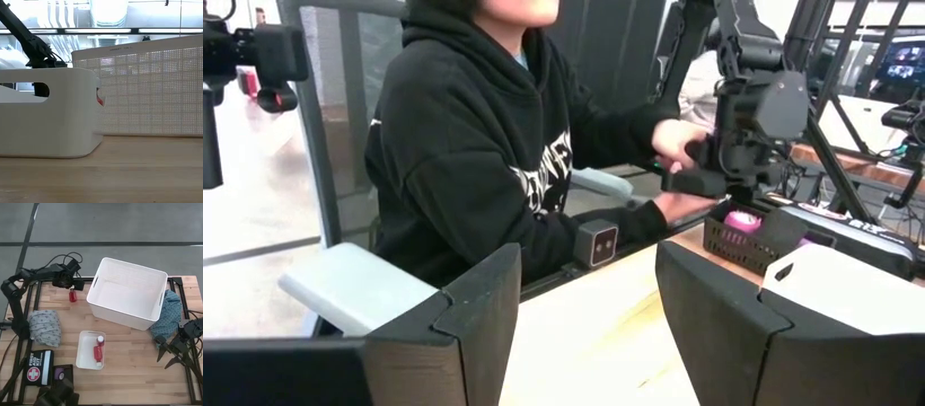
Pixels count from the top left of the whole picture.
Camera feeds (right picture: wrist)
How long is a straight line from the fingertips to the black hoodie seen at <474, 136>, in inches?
13.1 inches

